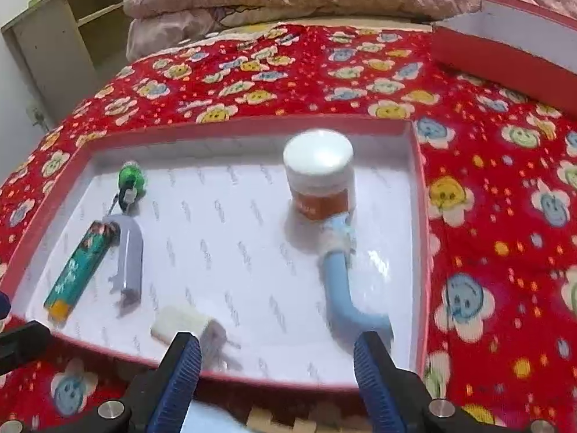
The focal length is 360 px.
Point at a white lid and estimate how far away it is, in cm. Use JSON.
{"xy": [319, 157], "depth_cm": 19.6}
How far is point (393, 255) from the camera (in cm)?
20.2
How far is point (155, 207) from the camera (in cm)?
26.2
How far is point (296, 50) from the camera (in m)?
0.451
